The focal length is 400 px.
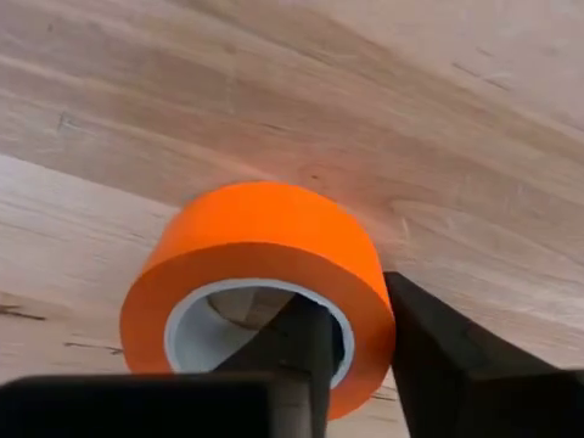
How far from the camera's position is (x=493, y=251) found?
0.111 m

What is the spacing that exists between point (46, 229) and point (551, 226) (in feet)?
0.449

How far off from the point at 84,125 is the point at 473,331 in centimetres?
9.2

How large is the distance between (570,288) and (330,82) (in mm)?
101

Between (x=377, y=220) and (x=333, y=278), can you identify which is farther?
(x=377, y=220)

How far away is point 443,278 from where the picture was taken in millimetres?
113

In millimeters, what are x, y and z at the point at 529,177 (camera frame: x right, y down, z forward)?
(62, -11, 98)

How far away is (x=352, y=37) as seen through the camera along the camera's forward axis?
0.082m

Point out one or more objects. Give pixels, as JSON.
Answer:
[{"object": "orange tape roll", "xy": [258, 286]}]

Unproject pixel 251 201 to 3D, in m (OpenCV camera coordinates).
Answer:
(-0.009, -0.004, 0.090)

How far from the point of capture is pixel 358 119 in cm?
9.0

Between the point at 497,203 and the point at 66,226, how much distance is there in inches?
4.45

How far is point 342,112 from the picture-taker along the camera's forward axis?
89 millimetres

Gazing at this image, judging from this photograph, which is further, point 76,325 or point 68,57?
point 76,325

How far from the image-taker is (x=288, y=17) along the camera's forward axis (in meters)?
0.080

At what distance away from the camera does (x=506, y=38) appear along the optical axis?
81 millimetres

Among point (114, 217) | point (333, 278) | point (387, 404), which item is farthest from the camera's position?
point (387, 404)

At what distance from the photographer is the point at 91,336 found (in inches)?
4.90
